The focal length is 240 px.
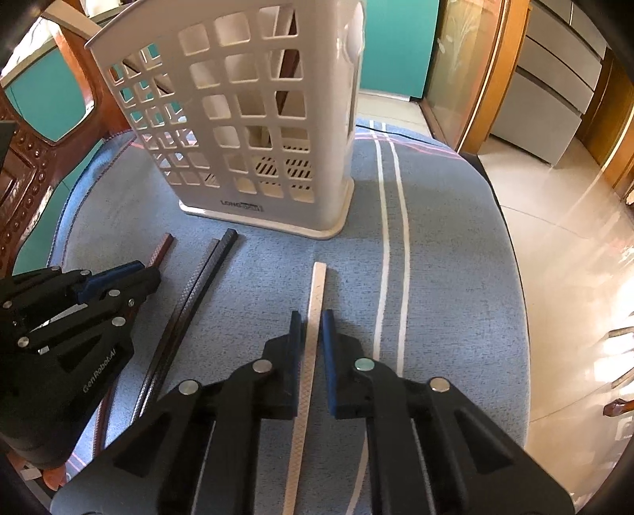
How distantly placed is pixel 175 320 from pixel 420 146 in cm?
24.5

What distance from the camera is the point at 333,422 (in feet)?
0.33

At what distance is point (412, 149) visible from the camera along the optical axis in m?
0.20

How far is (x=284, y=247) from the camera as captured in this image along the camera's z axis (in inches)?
5.94

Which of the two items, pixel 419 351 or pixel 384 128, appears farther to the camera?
pixel 384 128

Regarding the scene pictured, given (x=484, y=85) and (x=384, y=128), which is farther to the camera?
(x=484, y=85)

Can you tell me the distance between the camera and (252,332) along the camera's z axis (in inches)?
4.88

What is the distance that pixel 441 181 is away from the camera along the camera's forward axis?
170 mm

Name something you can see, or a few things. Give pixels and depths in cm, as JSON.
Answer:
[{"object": "white chopstick", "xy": [318, 285], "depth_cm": 13.4}, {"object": "basket", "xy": [245, 118], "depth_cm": 9.1}]

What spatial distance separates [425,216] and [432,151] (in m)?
0.09

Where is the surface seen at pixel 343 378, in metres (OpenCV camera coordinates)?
(0.010, 0.042, 0.077)

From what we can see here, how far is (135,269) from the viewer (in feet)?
0.43

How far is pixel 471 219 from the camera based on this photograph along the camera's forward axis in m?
0.15

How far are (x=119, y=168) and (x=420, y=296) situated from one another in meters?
0.30

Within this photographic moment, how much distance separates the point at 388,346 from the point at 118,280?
15.4cm

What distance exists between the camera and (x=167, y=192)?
0.18 meters

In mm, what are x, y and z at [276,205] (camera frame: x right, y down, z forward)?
(-22, -31, 142)

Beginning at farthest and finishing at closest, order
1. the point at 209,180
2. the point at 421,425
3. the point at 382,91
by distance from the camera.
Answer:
1. the point at 382,91
2. the point at 209,180
3. the point at 421,425
